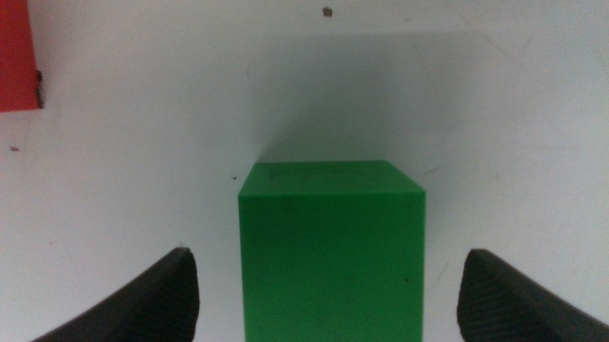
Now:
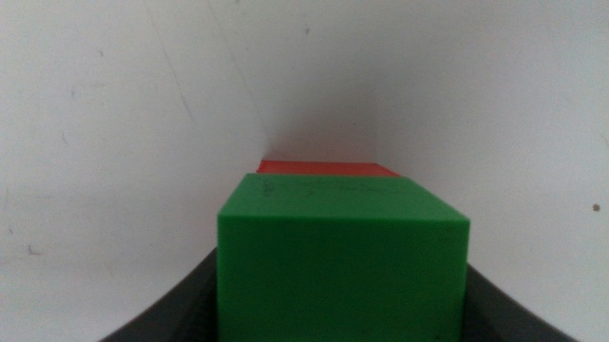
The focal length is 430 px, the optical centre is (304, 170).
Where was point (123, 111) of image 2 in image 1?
out of view
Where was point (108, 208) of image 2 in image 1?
out of view
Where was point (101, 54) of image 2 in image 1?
out of view
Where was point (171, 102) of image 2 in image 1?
out of view
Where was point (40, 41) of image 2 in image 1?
out of view
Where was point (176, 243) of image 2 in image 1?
out of view
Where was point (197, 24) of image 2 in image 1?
out of view
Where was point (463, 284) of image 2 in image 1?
on the gripper
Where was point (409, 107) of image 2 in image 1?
out of view
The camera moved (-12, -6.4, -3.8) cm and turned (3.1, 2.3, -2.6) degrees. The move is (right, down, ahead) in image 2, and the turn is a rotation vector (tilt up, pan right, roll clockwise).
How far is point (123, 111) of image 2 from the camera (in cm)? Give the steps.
Match in image 1: out of view, so can't triangulate
Depth: about 17.0 cm
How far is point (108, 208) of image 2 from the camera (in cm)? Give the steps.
Match in image 1: out of view, so can't triangulate
Depth: about 17.6 cm
